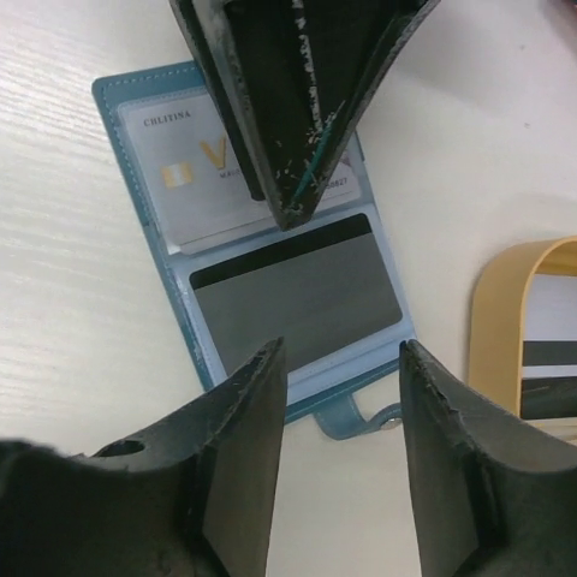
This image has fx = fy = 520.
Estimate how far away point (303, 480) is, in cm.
23.9
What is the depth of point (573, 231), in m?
0.305
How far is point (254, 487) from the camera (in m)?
0.091
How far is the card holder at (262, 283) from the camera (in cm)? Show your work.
True span ≈ 9.9 cm
Edge pixels: (163, 282), (374, 204)
Span in pixels = √((374 − 163)² + (282 − 204)²) = 225 px
Depth = focal length × true span / span in pixels = 520 × 9.9 / 225 = 22.9 cm
